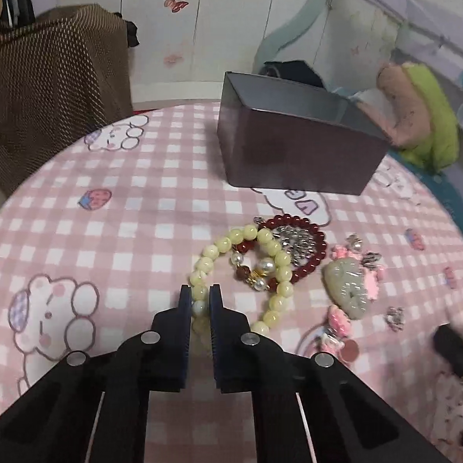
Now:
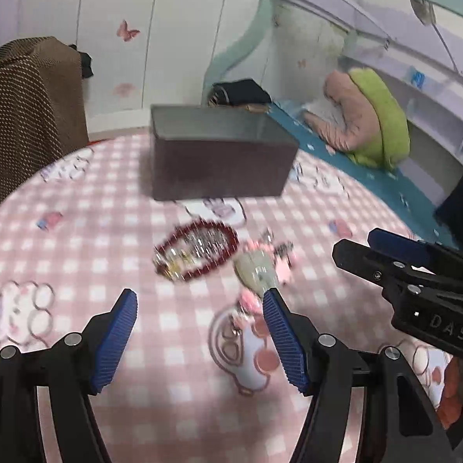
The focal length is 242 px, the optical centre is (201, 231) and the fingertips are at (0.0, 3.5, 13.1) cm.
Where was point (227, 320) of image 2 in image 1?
[313, 343]
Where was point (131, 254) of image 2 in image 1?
[202, 251]
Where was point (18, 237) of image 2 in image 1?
[53, 217]
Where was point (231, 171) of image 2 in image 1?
[316, 158]
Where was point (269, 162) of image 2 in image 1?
[357, 154]
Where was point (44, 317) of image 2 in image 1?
[86, 328]
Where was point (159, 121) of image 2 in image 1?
[240, 87]
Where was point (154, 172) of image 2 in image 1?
[231, 148]
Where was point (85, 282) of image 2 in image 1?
[143, 285]
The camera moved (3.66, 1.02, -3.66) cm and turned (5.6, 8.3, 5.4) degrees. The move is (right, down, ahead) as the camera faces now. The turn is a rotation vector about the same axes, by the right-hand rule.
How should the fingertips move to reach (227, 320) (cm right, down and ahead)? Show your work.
Match in image 1: (313, 343)
Lens distortion: too large to triangulate
Estimated depth ≈ 15.7 cm
Right of the camera ≈ 1.7 cm
Down from the camera ≈ 6.1 cm
Offset = (right, down, depth) - fingertips = (1.7, 6.1, 15.7) - (0.0, 3.5, 13.1) = (1.7, 2.6, 2.6) cm
Between the fingers? no
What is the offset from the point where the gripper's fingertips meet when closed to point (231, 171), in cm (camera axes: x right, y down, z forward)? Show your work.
Match in image 1: (316, 158)
Lens distortion: too large to triangulate
Estimated depth ≈ 22.3 cm
Right of the camera ≈ 2.8 cm
Down from the camera ≈ -5.7 cm
Offset = (right, down, depth) - fingertips = (2.8, -5.7, 22.3) - (0.0, 3.5, 13.1) = (2.8, -9.2, 9.2) cm
Between the fingers? no
